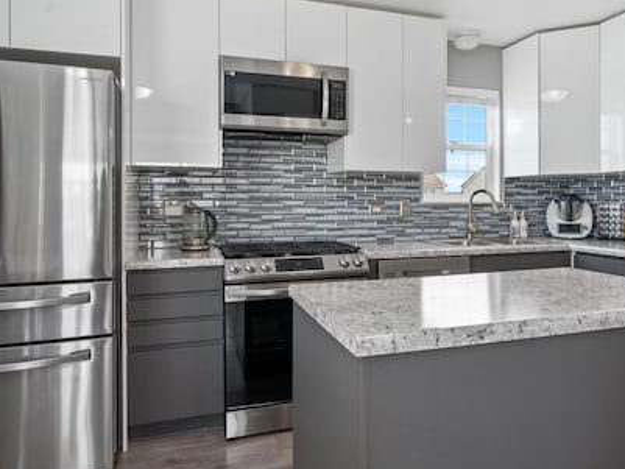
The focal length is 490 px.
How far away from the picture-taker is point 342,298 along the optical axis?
51.4 inches

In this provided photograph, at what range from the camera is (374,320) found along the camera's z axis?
1066 millimetres

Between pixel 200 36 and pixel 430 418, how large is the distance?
2.53m

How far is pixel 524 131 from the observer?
3590 millimetres

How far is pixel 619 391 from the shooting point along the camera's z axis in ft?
3.77

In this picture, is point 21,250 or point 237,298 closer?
point 21,250

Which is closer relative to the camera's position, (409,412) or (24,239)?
(409,412)

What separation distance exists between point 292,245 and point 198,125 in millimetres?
888

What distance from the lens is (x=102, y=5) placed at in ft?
8.16

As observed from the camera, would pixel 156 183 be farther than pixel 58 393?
Yes

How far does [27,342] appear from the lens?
215 centimetres

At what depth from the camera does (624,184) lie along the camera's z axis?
3.56 meters

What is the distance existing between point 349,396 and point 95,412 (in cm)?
163

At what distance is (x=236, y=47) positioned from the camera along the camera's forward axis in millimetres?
2912

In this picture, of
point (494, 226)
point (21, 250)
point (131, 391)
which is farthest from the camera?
point (494, 226)

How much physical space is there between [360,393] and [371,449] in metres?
0.11

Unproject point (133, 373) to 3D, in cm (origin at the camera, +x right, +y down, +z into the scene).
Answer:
(-89, 69, 258)

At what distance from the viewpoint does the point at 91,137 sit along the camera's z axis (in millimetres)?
2213

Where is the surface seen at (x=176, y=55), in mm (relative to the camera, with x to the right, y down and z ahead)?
(-754, -1010, 2813)

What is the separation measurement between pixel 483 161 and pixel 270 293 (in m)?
2.25

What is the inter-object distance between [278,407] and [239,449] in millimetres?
290

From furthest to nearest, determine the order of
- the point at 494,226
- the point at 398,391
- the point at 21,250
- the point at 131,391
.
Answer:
the point at 494,226, the point at 131,391, the point at 21,250, the point at 398,391

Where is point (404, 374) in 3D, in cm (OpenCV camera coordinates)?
(19, 29, 100)
